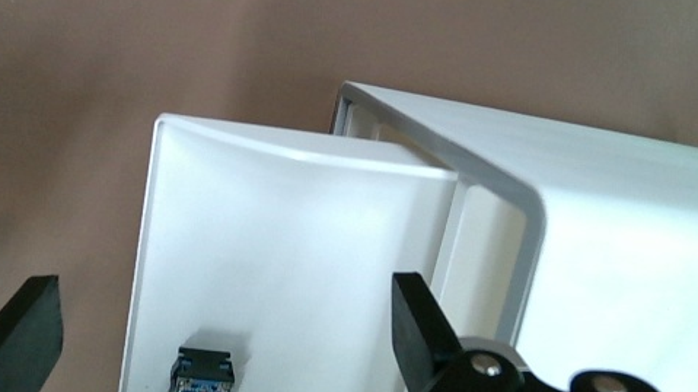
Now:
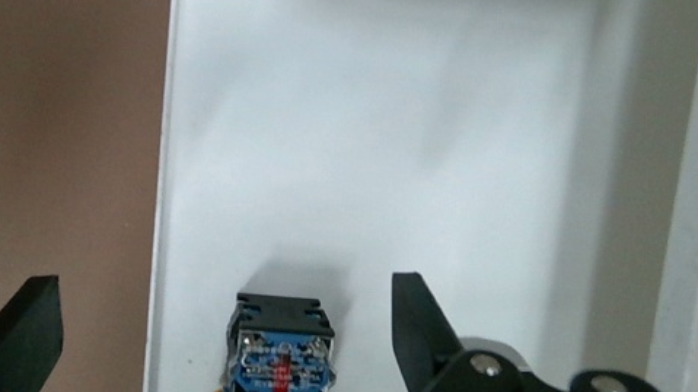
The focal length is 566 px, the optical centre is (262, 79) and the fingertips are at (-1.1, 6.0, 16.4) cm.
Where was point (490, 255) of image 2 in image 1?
[339, 331]
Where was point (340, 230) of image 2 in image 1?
[246, 312]
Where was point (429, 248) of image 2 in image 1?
[301, 325]
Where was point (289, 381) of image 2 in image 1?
out of view
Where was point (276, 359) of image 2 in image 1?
out of view
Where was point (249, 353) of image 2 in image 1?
[182, 390]
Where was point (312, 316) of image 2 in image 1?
[223, 367]
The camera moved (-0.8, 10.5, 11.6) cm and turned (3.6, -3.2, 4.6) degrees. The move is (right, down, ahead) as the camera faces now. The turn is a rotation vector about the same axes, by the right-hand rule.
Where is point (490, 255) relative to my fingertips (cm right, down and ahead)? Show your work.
Same point in image 1: (339, 331)
Lens distortion: small
Without the rotation = (339, 331) rotated by (-3.6, 3.2, -4.6) degrees = (397, 369)
Parallax in y = 369 − 255 = 114 px
Pixels from centre = 369 − 79 = 290 px
Depth = (focal length × move down − pixels from centre × move ahead) / parallax = (566 × 10.5 − 290 × 11.6) / 114 = (5943 − 3364) / 114 = 2579 / 114 = 22.6 cm
Right of the camera = (x − centre x) × depth / focal length = (490 − 262) × 22.6 / 566 = 9.1 cm
Down from the camera = (y − centre y) × depth / focal length = (255 − 79) × 22.6 / 566 = 7.0 cm
From the fingertips = (right, down, depth) − fingertips = (9.1, 7.0, 22.6) − (-1.1, 6.0, 16.4) = (10.2, 1.0, 6.2) cm
Between the fingers? no
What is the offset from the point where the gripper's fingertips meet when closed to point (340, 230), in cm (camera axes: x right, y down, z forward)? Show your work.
Same point in image 1: (246, 312)
Lens distortion: small
Without the rotation = (246, 312) rotated by (-3.6, 3.2, -4.6) degrees = (298, 354)
Parallax in y = 354 − 230 = 124 px
Pixels from centre = 354 − 79 = 275 px
Depth = (focal length × move down − pixels from centre × move ahead) / parallax = (566 × 10.5 − 275 × 11.6) / 124 = (5943 − 3190) / 124 = 2753 / 124 = 22.2 cm
Right of the camera = (x − centre x) × depth / focal length = (340 − 262) × 22.2 / 566 = 3.1 cm
Down from the camera = (y − centre y) × depth / focal length = (230 − 79) × 22.2 / 566 = 5.9 cm
From the fingertips = (right, down, depth) − fingertips = (3.1, 5.9, 22.2) − (-1.1, 6.0, 16.4) = (4.2, -0.1, 5.8) cm
Between the fingers? no
